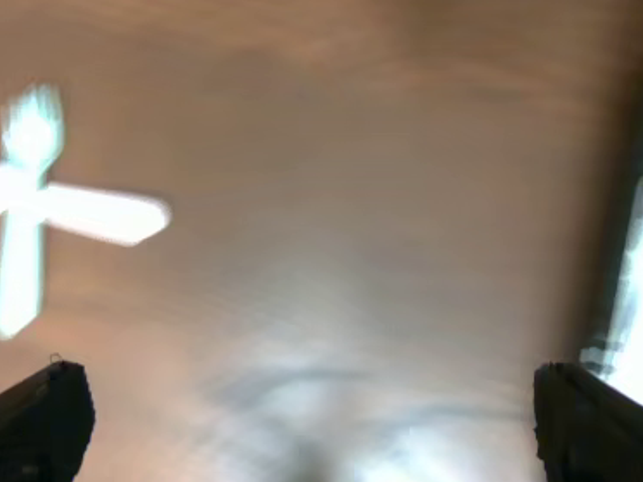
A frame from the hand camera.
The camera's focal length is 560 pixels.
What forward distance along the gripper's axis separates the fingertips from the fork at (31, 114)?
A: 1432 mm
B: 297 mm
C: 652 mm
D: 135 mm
B
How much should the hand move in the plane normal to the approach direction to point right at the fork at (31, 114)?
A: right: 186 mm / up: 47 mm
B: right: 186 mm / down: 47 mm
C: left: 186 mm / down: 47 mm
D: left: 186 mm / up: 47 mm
C
